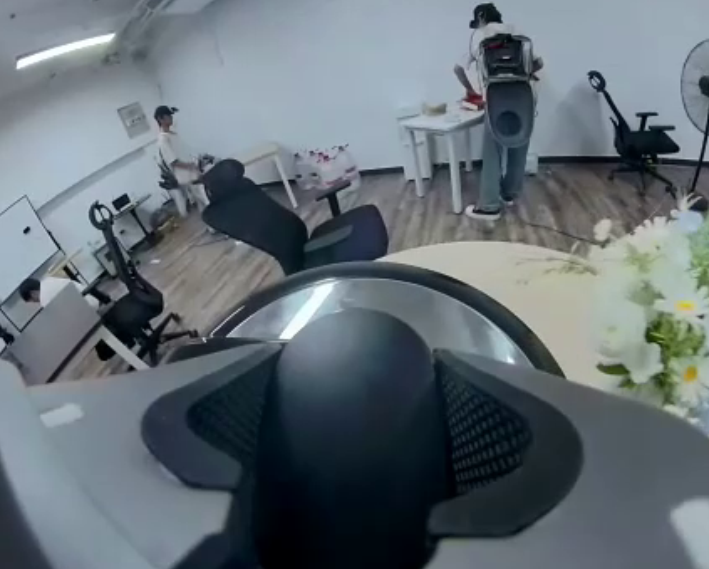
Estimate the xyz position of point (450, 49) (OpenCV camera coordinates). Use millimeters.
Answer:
(945, -2221, 1667)

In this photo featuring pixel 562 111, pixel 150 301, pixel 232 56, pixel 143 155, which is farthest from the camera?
pixel 143 155

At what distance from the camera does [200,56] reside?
2.418m

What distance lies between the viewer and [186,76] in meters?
2.716

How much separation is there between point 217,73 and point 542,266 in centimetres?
436.2

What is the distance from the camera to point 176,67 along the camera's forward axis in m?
2.645

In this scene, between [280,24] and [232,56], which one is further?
[232,56]

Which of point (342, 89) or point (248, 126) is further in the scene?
point (248, 126)

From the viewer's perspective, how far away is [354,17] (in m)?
1.680

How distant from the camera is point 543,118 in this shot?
182.6 cm

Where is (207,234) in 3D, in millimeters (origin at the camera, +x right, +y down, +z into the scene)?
(-1986, -607, 3053)

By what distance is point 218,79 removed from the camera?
103.64 inches

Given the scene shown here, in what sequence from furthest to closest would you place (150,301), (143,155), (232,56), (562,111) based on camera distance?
(143,155)
(232,56)
(562,111)
(150,301)

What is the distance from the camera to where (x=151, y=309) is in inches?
55.87

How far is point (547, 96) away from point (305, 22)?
9.066 ft

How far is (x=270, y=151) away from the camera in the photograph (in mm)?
2457

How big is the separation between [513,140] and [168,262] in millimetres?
3830

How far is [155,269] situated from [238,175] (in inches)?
98.60

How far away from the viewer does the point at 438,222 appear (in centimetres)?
198.3

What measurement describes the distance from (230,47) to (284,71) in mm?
994

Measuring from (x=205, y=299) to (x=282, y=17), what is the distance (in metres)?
3.219

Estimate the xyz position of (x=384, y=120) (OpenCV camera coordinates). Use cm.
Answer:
(34.1, -183.1, 241.3)

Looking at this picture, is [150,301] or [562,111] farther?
[562,111]
